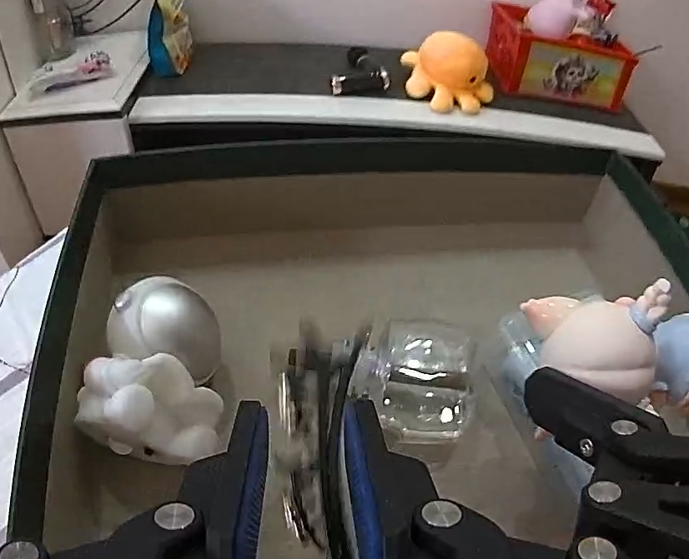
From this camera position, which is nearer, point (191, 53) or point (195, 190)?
point (195, 190)

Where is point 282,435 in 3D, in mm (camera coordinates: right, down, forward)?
(-23, 60, 192)

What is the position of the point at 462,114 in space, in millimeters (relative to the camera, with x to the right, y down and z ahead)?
(242, -332, 983)

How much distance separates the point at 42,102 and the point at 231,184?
2.997ft

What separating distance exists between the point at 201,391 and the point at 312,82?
96.2cm

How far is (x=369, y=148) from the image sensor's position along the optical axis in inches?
9.38

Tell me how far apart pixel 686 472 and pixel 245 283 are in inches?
7.84

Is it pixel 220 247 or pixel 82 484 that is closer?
pixel 82 484

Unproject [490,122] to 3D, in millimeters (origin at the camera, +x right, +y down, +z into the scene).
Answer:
(298, -314, 974)

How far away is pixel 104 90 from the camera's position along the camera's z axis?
0.908 meters

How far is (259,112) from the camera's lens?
0.926 metres

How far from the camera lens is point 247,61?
1.083 m

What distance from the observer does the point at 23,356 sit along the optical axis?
0.668ft

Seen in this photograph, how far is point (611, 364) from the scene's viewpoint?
5.43 inches

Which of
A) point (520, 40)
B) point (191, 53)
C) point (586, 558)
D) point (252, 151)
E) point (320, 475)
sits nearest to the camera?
point (586, 558)

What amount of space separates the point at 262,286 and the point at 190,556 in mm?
177

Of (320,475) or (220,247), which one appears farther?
(220,247)

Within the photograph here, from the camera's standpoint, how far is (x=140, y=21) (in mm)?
1083

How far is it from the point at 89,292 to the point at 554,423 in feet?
0.592

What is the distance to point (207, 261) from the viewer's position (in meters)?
0.248

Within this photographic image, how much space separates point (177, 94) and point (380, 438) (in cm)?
101.5

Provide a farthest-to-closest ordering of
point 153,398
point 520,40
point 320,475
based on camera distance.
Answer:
point 520,40 → point 320,475 → point 153,398

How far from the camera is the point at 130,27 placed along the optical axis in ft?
3.578
